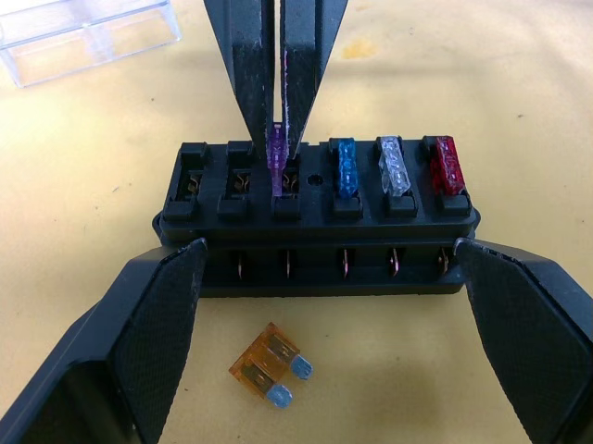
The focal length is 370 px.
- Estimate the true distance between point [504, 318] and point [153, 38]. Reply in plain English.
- I'd say 23.3 cm.
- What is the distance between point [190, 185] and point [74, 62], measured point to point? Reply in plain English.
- Around 15.6 cm.
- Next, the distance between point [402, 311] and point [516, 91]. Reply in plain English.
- Just about 13.2 cm.
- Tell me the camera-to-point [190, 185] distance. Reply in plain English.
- Maybe 11.4 cm.
